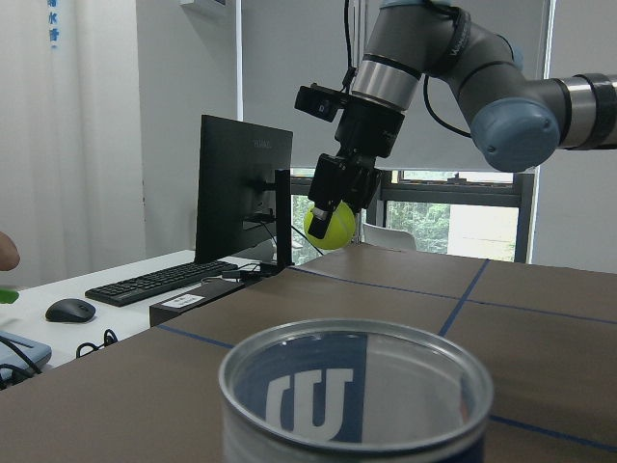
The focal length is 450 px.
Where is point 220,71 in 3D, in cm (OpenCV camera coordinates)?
(-52.2, -95.5, 264.7)

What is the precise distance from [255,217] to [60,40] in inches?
65.70

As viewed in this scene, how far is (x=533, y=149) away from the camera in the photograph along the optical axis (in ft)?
1.442

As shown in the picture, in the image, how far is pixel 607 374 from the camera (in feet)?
1.880

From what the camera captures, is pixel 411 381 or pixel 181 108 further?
pixel 181 108

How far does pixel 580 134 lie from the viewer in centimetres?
46.3

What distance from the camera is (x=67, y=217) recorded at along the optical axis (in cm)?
234.2

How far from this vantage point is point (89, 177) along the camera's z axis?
233.8cm

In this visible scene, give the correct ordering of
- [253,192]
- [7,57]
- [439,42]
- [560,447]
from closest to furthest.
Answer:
[560,447] → [439,42] → [253,192] → [7,57]

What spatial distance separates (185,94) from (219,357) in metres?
2.094

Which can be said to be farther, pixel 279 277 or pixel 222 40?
pixel 222 40

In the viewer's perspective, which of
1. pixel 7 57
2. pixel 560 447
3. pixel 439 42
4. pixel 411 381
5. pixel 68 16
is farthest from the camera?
pixel 7 57

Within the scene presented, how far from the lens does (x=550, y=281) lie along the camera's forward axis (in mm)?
1002

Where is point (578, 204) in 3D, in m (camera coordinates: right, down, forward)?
(1.295, -0.136, 2.140)

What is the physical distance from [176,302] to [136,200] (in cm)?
147.6

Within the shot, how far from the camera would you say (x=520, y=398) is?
51.2 centimetres

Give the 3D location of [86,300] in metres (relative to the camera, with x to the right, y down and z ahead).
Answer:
(-0.558, 0.168, 1.122)

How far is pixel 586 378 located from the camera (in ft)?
1.839

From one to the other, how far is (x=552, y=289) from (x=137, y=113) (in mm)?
1940

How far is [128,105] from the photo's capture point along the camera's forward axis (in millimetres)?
2168

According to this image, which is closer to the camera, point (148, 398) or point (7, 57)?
point (148, 398)

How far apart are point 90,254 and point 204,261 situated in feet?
5.621

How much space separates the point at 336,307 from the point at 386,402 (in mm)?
591
